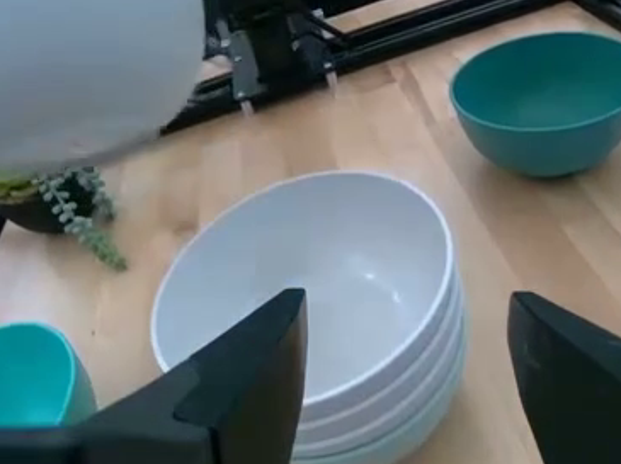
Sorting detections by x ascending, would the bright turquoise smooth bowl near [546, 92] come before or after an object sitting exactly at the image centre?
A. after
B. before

A.

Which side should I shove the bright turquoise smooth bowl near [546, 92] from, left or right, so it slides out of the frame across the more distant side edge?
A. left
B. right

B.

